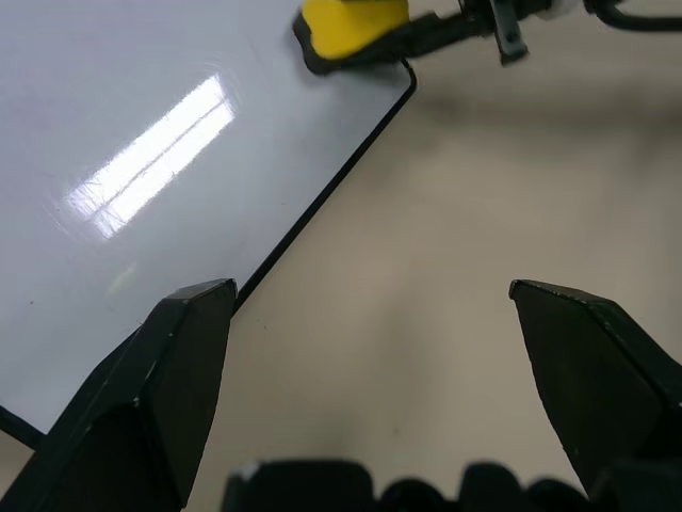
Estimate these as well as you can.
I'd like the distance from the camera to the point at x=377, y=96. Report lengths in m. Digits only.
0.243
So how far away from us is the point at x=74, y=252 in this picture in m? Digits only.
0.145
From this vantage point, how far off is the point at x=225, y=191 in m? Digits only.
0.181
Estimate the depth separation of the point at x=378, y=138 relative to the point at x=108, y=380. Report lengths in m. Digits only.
0.190
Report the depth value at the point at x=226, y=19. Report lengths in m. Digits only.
0.197
